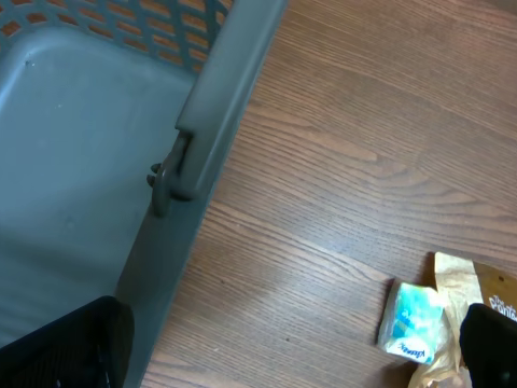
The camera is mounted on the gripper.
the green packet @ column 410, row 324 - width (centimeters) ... 5.6
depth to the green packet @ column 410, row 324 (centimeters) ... 34.9
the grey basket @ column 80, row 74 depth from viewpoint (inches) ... 14.8
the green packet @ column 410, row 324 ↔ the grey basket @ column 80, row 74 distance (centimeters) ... 43.7
